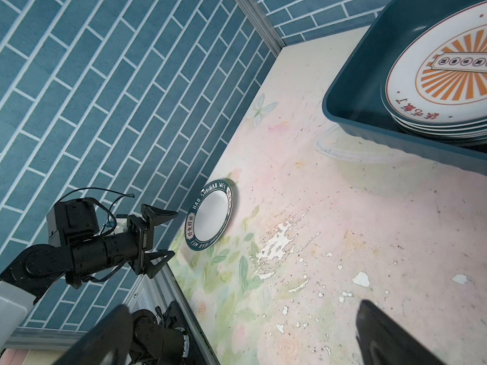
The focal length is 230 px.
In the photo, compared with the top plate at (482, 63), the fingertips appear lower.
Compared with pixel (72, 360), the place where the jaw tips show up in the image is higher.
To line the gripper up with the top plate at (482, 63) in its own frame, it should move 0.292 m to the right and 0.084 m up.
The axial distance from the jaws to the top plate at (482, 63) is 0.240 m.
